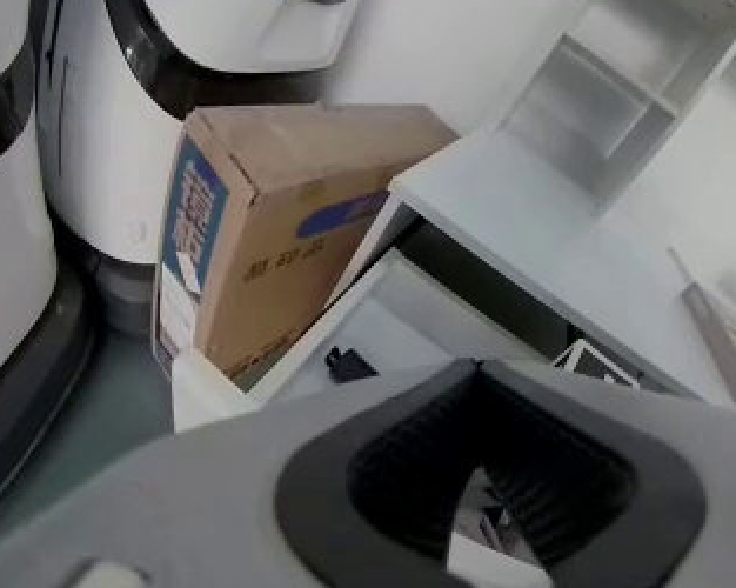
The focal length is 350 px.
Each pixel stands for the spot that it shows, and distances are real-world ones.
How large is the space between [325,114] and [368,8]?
542 mm

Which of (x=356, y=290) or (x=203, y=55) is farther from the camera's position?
(x=203, y=55)

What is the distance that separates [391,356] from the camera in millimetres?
479

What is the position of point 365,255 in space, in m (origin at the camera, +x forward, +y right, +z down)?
(0.440, -0.004, -0.046)

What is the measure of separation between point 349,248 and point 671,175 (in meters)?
0.799

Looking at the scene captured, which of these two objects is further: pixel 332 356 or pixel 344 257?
pixel 344 257

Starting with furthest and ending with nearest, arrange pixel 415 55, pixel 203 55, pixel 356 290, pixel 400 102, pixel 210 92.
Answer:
pixel 400 102, pixel 415 55, pixel 210 92, pixel 203 55, pixel 356 290

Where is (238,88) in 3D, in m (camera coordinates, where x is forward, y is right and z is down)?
(0.573, -0.250, -0.345)

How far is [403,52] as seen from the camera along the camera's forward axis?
2.655ft

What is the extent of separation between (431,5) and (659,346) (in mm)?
916

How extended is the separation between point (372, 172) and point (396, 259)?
0.154m

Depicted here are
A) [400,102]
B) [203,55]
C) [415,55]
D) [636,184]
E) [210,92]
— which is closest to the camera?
[203,55]

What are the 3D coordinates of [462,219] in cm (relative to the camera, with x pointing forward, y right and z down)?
(35.6, 9.6, -7.5)

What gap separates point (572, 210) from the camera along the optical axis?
546 mm

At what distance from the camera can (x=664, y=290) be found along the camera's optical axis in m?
0.500

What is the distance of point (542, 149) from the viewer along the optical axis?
2.434 ft

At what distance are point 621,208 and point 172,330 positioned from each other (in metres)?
1.053

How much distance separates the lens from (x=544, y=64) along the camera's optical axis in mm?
658

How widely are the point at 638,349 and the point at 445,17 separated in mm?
866

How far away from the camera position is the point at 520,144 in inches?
26.61

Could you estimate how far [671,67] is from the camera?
0.497 meters

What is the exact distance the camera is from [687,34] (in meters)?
0.433

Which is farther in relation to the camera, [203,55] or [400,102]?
[400,102]
